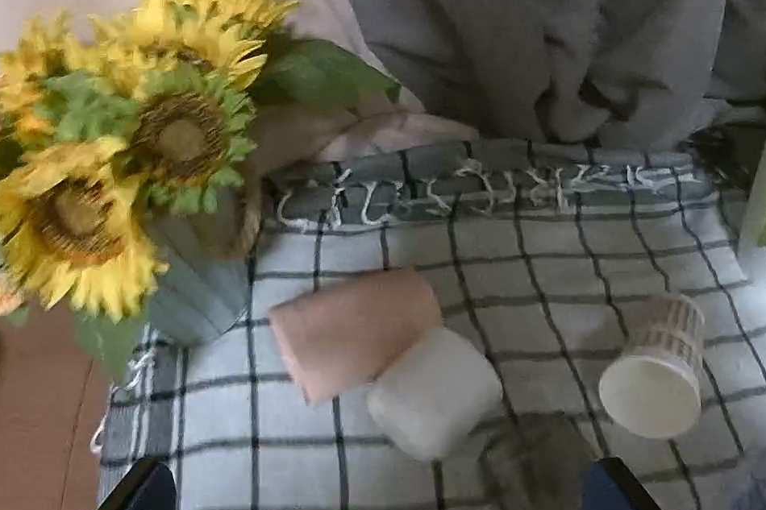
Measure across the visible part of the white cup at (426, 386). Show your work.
Actual span ≈ 6.3 cm
Opposite edges: (401, 357), (469, 434)
Span in pixels = √((469 − 401)² + (434 − 357)²) = 103 px
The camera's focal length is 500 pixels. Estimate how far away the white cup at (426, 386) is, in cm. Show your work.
Distance from the camera = focal length × actual span ÷ span in pixels = 500 × 6.3 ÷ 103 = 30.6 cm
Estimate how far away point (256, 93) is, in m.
0.330
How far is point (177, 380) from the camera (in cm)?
37.5
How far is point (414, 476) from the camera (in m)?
0.313
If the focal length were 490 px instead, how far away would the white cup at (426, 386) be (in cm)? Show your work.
Distance from the camera = focal length × actual span ÷ span in pixels = 490 × 6.3 ÷ 103 = 30.0 cm
